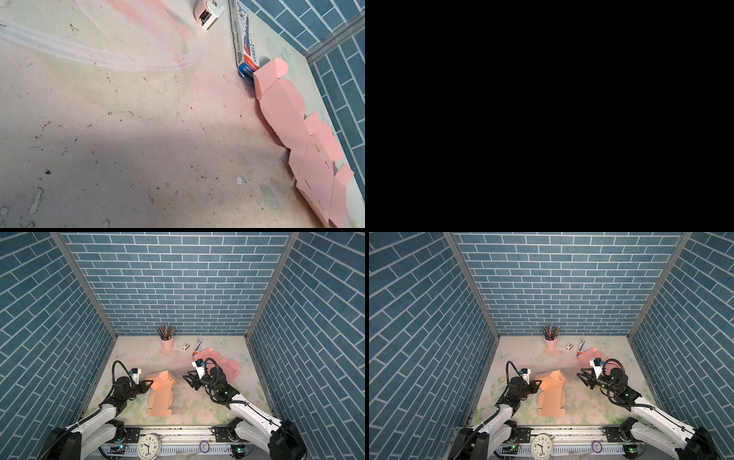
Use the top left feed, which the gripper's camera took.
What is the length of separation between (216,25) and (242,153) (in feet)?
0.760

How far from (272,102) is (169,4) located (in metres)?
0.232

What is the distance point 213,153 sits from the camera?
11.13 inches

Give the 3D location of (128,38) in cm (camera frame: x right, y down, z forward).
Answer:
(-5.6, -7.2, 28.6)

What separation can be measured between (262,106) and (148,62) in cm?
21.1

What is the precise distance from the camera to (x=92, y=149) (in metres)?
0.193

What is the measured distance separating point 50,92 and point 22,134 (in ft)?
0.129

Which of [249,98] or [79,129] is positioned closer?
[79,129]

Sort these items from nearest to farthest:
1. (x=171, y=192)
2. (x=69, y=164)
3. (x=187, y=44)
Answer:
1. (x=69, y=164)
2. (x=171, y=192)
3. (x=187, y=44)

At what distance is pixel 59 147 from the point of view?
17.9cm

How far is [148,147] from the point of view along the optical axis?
22.8cm

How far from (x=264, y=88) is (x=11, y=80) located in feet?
1.226

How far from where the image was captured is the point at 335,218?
419 mm

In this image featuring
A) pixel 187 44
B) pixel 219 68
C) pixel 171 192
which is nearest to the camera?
pixel 171 192

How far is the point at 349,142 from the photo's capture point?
2.366ft

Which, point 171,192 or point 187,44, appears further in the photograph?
point 187,44

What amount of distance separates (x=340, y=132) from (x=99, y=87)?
78.1cm

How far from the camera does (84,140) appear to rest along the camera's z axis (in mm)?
193

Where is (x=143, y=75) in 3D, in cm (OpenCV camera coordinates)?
(-4.0, -3.4, 27.2)

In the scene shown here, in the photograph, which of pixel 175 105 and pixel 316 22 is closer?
pixel 175 105

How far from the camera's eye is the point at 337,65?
80.4 centimetres

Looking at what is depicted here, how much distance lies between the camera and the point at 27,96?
0.607 feet

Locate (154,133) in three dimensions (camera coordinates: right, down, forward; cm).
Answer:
(-2.7, 2.0, 24.1)
